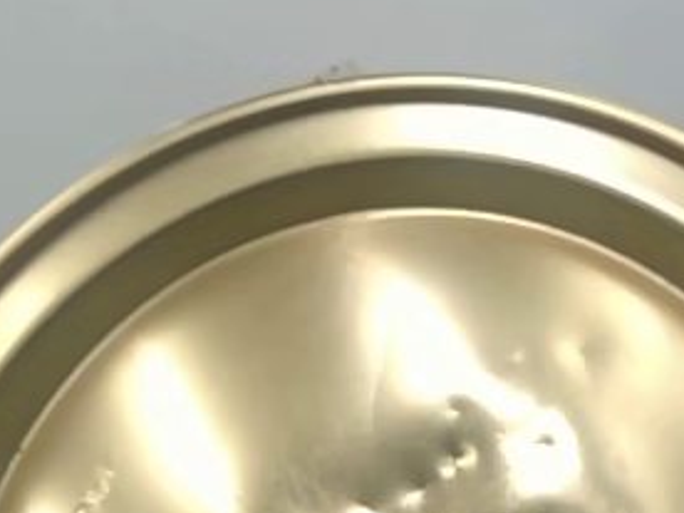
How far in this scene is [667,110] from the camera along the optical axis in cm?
42.8

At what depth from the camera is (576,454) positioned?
137 mm

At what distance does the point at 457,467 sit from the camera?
0.14 m

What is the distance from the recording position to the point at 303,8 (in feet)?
1.36

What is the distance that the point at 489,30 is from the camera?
419 mm

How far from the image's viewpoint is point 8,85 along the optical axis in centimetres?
41.6

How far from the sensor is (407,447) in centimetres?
14.1

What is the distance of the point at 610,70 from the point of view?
426mm

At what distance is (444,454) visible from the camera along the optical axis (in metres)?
0.14
